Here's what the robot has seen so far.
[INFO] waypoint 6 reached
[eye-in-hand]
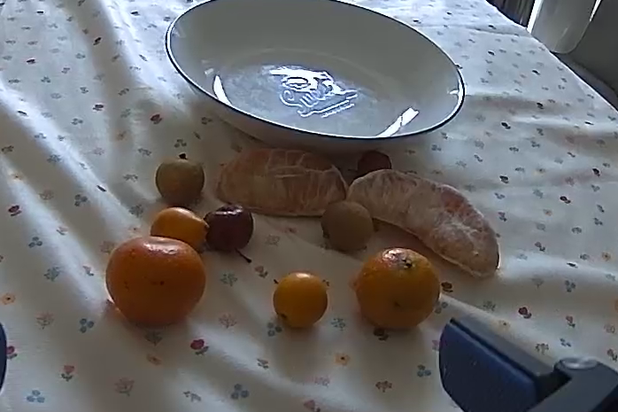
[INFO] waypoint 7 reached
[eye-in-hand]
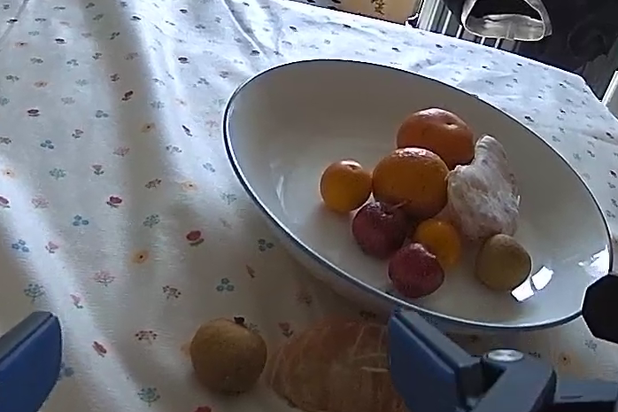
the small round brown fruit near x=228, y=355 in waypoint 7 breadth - 0.028 m.
